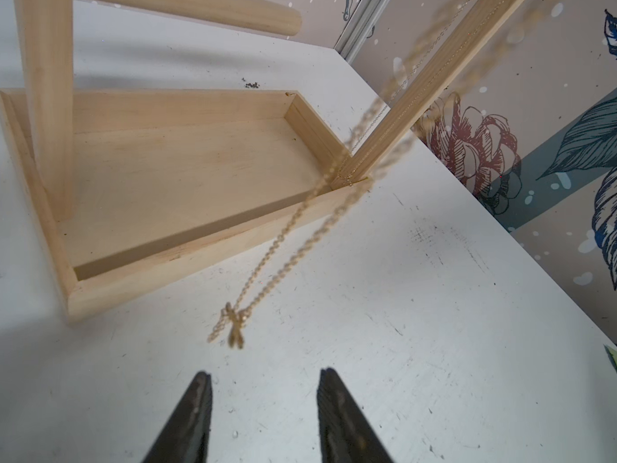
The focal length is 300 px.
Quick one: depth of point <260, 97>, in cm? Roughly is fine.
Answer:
about 34 cm
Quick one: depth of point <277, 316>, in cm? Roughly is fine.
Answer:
about 23 cm
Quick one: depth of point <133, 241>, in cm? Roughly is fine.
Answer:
about 20 cm
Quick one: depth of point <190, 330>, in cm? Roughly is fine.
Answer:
about 19 cm
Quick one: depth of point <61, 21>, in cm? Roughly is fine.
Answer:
about 10 cm
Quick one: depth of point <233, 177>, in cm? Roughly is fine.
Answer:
about 28 cm
